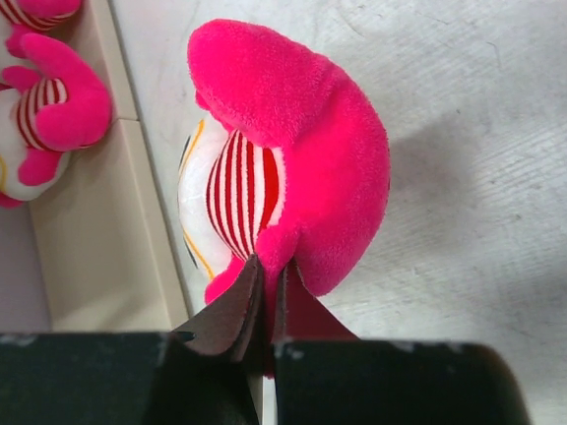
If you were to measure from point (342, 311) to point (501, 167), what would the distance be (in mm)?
147

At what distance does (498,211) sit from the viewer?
229 millimetres

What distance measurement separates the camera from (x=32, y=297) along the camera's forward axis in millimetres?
501

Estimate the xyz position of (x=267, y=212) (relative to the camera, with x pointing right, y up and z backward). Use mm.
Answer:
(-6, 0, -143)

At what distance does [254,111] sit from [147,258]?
11.55 inches

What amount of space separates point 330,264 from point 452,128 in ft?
0.512

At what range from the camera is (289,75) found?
12.8cm

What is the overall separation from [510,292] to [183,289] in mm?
290

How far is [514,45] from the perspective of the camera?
22.3 centimetres

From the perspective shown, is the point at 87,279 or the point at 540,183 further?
the point at 87,279

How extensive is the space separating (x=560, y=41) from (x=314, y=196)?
0.185m

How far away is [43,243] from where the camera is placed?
1.679 feet

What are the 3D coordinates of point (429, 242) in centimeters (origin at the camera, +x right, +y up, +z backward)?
(9.6, -2.0, -25.3)

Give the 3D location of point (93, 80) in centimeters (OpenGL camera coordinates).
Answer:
(-19.1, 13.3, -39.2)

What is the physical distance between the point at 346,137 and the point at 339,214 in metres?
0.027

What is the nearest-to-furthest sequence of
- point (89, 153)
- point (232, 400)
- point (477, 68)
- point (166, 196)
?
1. point (232, 400)
2. point (477, 68)
3. point (166, 196)
4. point (89, 153)

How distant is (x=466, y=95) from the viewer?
23.9 cm

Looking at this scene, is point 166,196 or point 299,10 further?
point 166,196

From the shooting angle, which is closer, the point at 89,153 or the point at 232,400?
the point at 232,400

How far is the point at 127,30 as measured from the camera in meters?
0.442

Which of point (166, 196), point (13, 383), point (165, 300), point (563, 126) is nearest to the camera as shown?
point (13, 383)

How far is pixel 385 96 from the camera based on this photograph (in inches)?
10.61

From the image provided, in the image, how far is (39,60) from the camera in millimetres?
364
